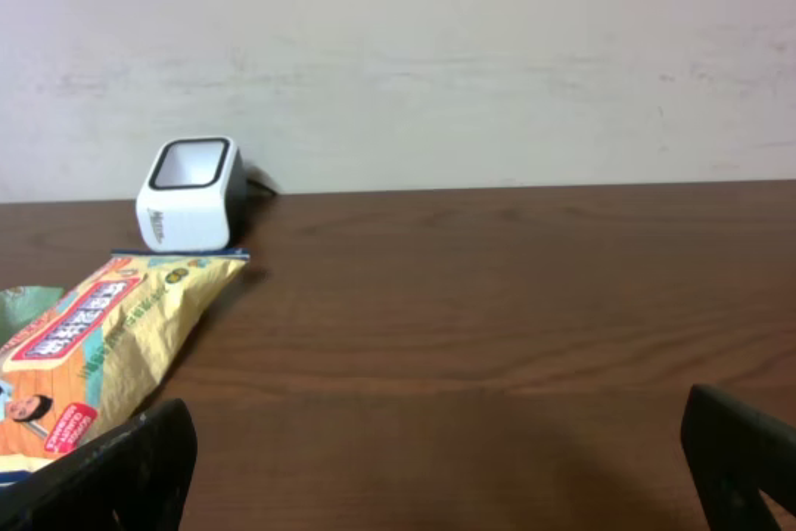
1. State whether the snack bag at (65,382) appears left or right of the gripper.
For the snack bag at (65,382), it's left.
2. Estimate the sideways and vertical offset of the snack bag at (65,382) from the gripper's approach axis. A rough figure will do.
Move 0.22 metres to the left and 0.11 metres down.
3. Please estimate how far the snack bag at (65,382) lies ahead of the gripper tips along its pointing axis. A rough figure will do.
0.15 metres in the pointing direction.
